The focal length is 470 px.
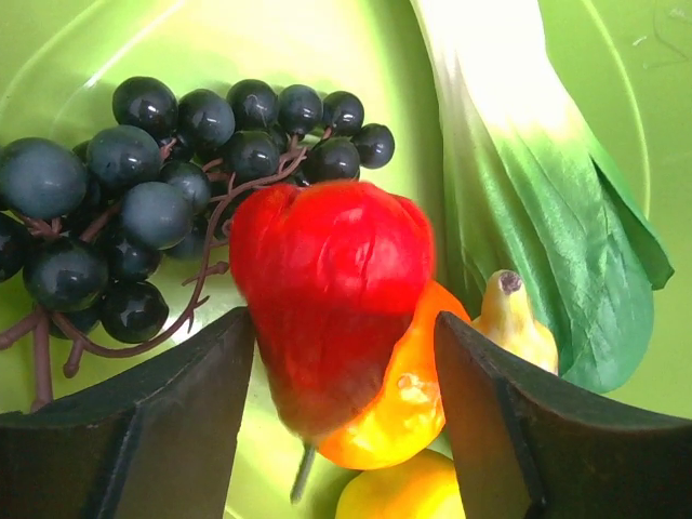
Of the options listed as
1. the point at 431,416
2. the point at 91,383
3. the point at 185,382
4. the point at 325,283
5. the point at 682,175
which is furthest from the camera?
the point at 682,175

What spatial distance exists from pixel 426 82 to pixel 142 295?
0.511 feet

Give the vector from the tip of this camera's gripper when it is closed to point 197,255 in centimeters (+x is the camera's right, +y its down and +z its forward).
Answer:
(-4.8, -2.0, 0.6)

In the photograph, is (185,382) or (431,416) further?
(431,416)

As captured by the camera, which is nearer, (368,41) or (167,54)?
(167,54)

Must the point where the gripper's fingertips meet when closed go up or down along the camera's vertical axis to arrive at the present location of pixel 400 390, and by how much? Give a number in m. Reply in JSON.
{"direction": "down", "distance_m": 0.031}

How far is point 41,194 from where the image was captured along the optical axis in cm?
10.7

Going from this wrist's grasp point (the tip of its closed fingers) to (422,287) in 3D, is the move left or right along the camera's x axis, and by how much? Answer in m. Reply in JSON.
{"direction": "right", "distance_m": 0.022}

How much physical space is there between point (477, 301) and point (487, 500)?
134 millimetres

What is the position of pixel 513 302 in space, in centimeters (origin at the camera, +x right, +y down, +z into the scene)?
(5.2, 1.3, 14.3)

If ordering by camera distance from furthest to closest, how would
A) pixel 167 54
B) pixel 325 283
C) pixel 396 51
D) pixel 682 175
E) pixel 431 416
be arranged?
1. pixel 682 175
2. pixel 396 51
3. pixel 431 416
4. pixel 167 54
5. pixel 325 283

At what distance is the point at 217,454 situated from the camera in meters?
0.109

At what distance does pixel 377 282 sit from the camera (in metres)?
0.117

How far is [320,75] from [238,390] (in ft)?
0.430

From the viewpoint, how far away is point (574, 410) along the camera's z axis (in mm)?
70

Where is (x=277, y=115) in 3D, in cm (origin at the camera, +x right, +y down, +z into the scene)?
(-2.4, -5.1, 16.6)

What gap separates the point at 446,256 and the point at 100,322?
0.157 meters

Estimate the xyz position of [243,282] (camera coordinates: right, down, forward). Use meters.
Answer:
(-0.028, 0.006, 0.128)

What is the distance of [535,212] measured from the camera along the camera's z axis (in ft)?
0.613

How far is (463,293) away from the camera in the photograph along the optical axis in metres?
0.224

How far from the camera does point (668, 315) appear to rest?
0.288m

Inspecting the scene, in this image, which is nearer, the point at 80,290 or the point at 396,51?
the point at 80,290

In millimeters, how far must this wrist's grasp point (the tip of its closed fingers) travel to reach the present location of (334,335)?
28

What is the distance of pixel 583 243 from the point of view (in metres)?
0.189

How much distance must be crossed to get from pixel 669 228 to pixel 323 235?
235 millimetres

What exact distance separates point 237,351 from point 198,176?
0.053m

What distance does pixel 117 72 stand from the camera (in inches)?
6.16
